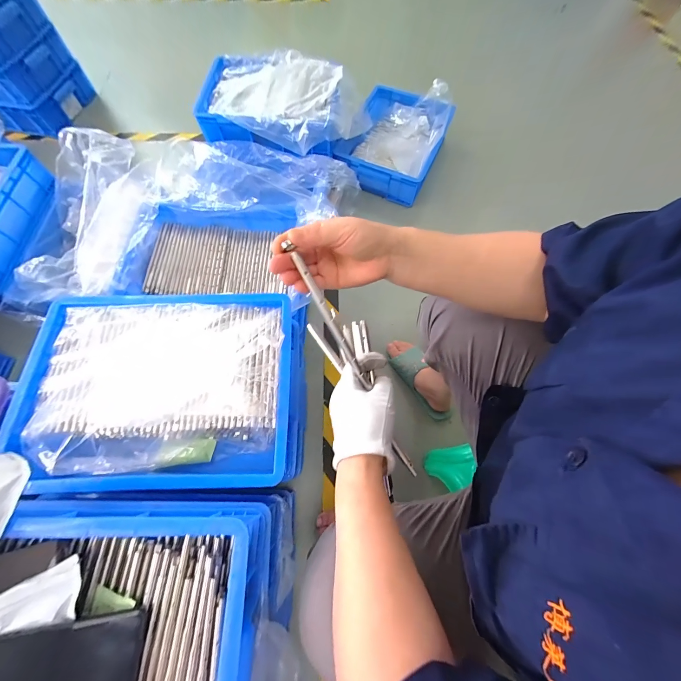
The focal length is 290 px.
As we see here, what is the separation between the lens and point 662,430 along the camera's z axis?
0.162 metres

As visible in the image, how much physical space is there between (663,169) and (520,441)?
75.77 inches

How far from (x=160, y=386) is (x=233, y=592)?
0.299 m

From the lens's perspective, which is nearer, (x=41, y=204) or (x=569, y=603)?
(x=569, y=603)

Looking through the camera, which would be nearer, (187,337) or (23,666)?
(23,666)

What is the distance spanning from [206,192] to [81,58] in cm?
188.6

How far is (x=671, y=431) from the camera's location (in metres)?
0.159

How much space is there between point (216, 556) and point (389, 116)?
51.41 inches

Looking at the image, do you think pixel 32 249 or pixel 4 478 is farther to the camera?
pixel 32 249

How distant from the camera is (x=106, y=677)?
263mm

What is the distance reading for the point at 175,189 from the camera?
0.709 meters

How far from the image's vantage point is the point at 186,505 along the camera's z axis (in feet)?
1.265

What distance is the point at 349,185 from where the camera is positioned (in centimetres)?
91.8

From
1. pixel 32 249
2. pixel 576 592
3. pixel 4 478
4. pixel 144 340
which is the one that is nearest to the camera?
pixel 576 592

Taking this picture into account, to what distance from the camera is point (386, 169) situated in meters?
0.908

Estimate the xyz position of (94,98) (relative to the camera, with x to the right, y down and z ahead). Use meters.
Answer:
(-0.963, -0.949, 1.152)

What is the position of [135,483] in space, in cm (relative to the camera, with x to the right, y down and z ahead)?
(-27.6, 19.3, 39.7)

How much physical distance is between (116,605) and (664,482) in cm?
45.4

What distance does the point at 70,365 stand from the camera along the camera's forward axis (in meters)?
0.465

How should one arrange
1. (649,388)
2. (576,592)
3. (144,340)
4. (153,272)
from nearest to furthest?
(576,592) → (649,388) → (144,340) → (153,272)

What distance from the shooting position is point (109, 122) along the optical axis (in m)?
1.205

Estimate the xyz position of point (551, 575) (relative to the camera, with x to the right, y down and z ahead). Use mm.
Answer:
(121, 136, 169)

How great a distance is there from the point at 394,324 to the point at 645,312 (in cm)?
61.0
